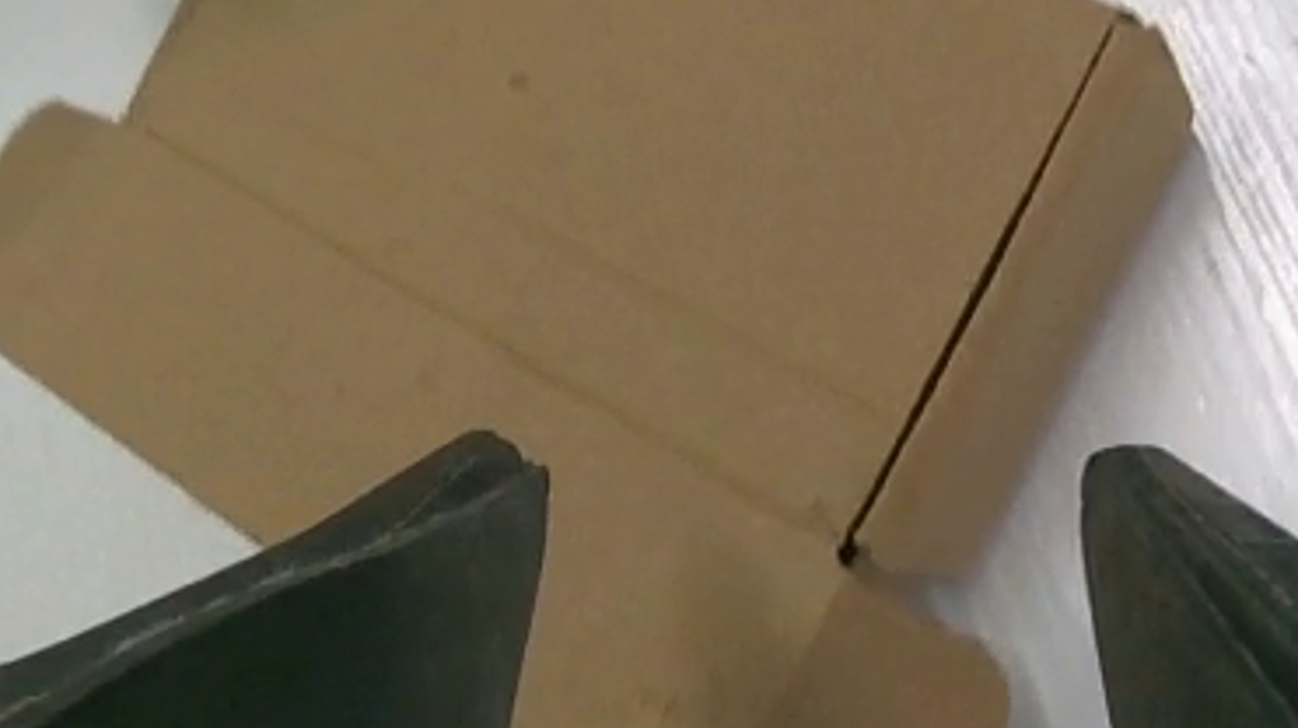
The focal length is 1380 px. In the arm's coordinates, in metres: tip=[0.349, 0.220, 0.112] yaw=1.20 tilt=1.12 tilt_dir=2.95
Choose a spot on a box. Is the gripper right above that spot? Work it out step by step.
Box: at (554, 131)
Going straight down, the gripper lands at: (963, 507)
Gap right in the picture: about -0.067 m
Gap up in the picture: about 0.064 m
Picture right, in the arm's axes = (cos(yaw), sin(yaw)) = (cos(1.20), sin(1.20)) = (0.362, 0.932)
Picture up, in the arm's axes = (-sin(yaw), cos(yaw)) = (-0.932, 0.362)
Move = gap right * picture right + gap up * picture up = -0.067 * (0.362, 0.932) + 0.064 * (-0.932, 0.362) = (-0.084, -0.039) m
New position = tip + move = (0.349, 0.220) + (-0.084, -0.039) = (0.265, 0.181) m
Distance to move = sqrt((-0.084)^2 + (-0.039)^2) = 0.093 m
Lined up (within 0.02 m)? 0.093 >= 0.02, so no
